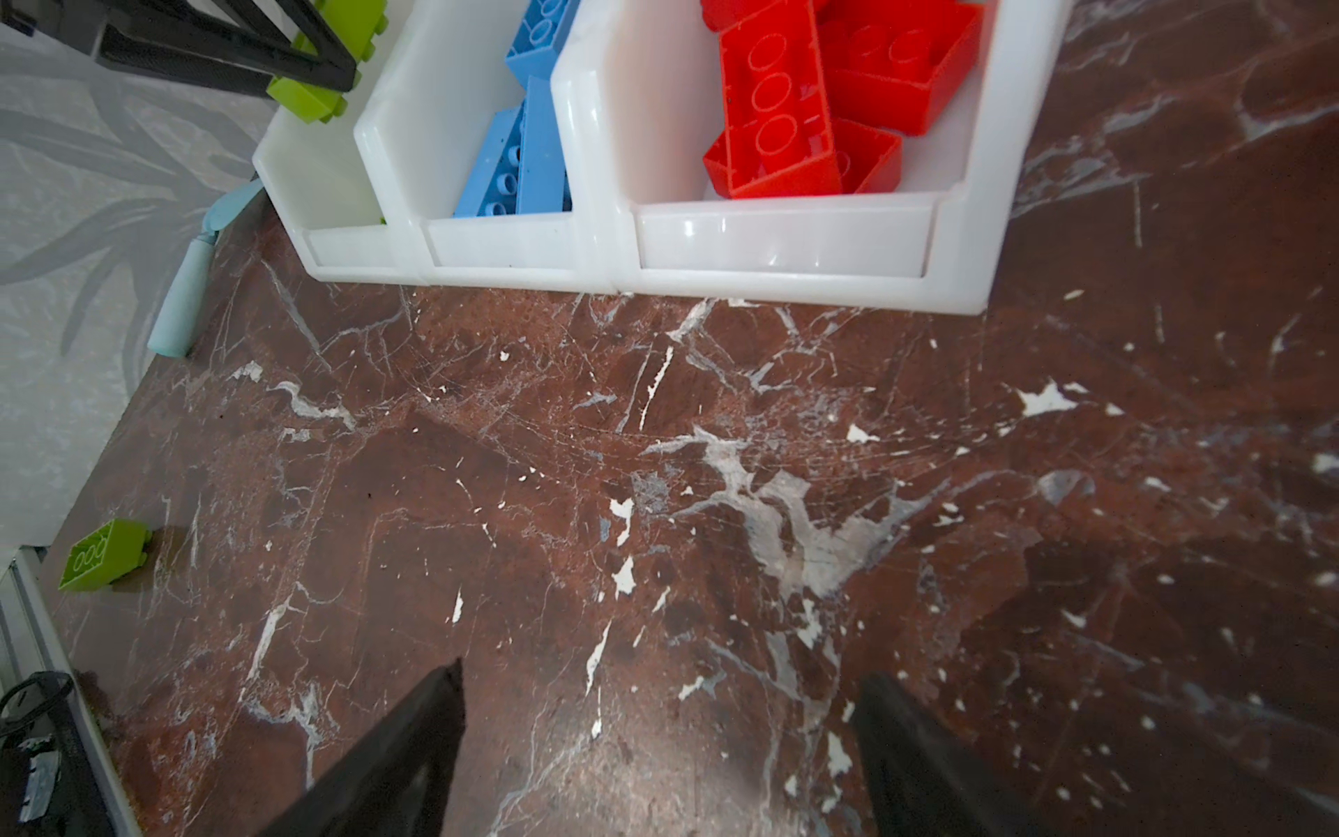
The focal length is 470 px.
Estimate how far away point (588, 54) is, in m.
0.15
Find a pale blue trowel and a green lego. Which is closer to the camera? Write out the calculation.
Pale blue trowel: at (174, 326), depth ≈ 42.4 cm
Green lego: at (351, 27), depth ≈ 23.0 cm
Depths: 23.0 < 42.4
Closer: green lego
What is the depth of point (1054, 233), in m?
0.15
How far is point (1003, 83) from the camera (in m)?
0.10
